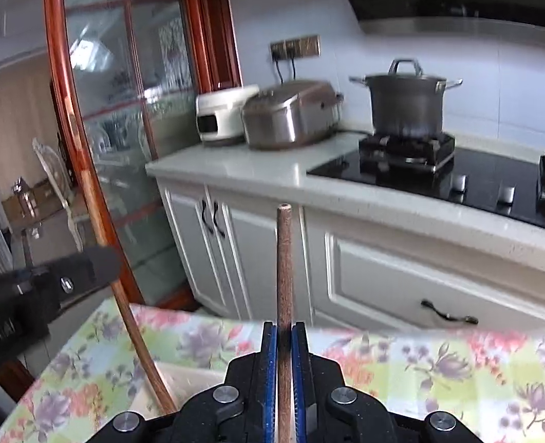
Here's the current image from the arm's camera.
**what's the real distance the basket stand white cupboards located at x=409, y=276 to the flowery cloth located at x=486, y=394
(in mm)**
338 millimetres

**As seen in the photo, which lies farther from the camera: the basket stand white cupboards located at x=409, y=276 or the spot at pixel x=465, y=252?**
the basket stand white cupboards located at x=409, y=276

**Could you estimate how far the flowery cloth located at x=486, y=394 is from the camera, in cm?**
27.0 centimetres

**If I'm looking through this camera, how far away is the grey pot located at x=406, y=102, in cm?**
66.0 centimetres

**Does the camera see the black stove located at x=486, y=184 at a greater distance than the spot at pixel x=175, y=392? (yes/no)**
yes

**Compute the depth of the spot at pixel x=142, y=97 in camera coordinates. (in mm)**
1299 millimetres

